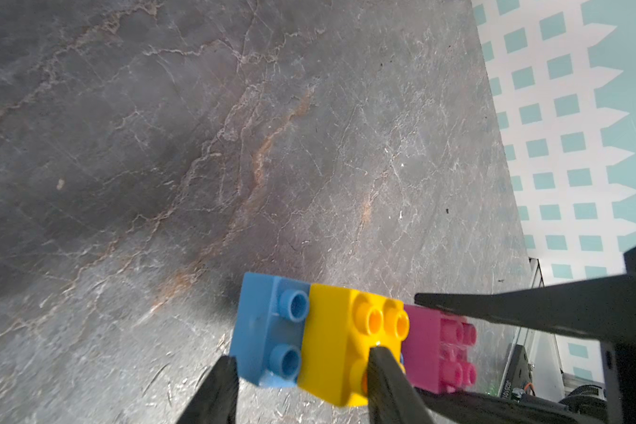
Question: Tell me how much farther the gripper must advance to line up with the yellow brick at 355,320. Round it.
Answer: 1 centimeter

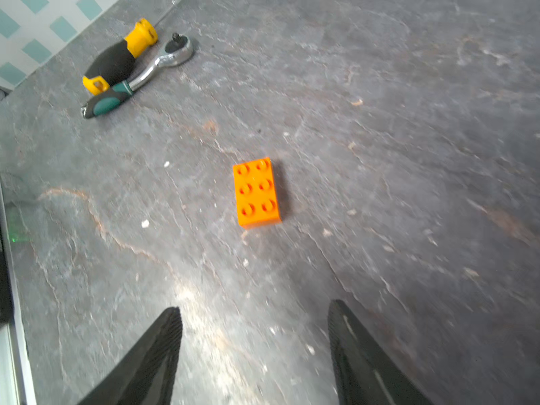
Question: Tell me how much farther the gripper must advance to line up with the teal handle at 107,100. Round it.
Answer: 22 centimeters

